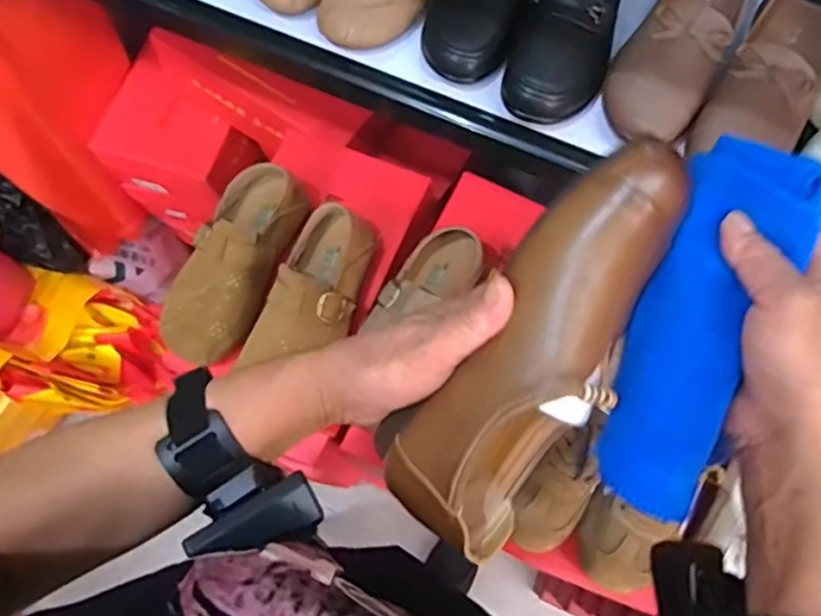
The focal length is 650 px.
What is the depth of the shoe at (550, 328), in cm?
33.9
